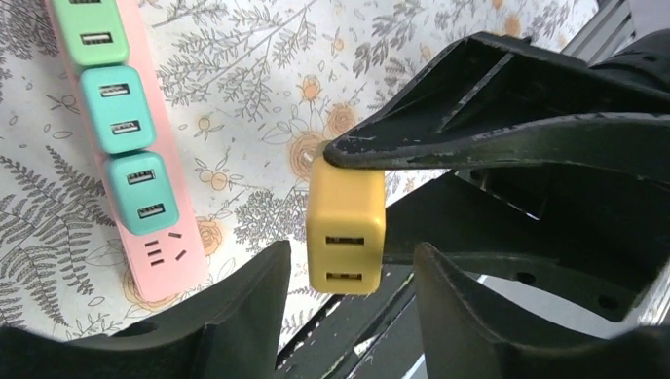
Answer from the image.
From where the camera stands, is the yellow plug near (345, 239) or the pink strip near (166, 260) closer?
the yellow plug

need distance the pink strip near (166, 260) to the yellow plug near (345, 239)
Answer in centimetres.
17.1 centimetres

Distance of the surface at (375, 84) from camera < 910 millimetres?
yep

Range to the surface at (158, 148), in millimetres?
256 millimetres

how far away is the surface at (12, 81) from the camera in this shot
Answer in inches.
9.6 inches

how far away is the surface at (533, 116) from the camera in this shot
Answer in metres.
0.151 metres

